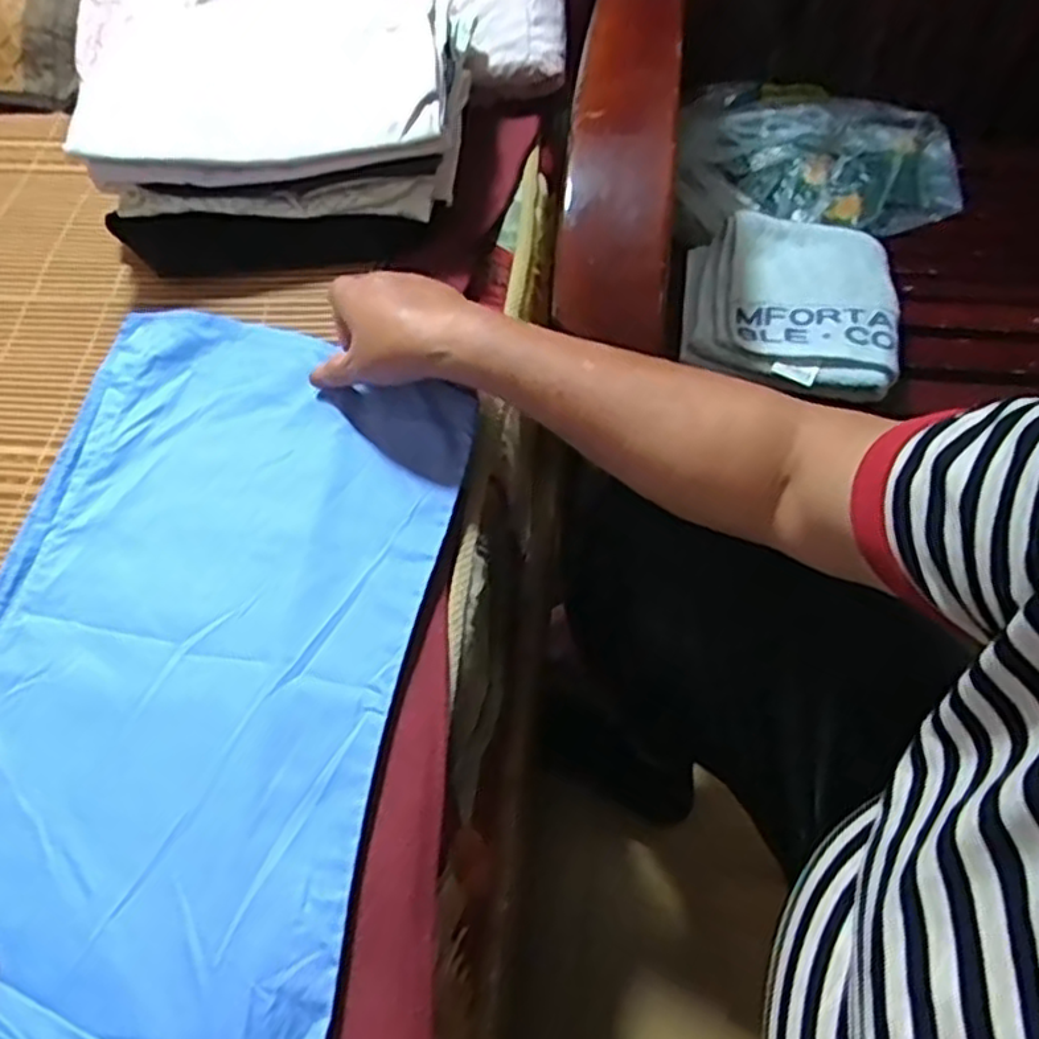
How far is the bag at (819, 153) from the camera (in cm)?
87.1
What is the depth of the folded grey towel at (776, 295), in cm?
73.2
